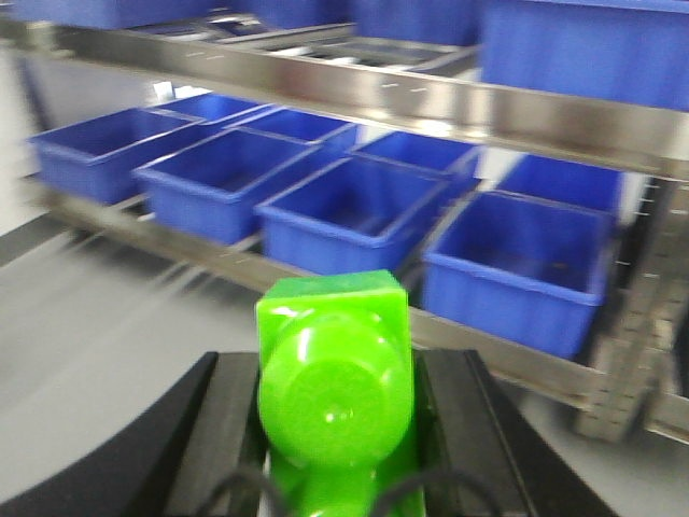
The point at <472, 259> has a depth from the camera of 146 centimeters.
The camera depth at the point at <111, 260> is 199 centimeters.
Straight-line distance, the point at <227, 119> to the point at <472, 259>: 101 centimeters.
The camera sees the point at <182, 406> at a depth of 9 centimeters.
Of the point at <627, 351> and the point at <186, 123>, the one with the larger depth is the point at <186, 123>.
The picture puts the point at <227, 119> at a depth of 191 centimeters.
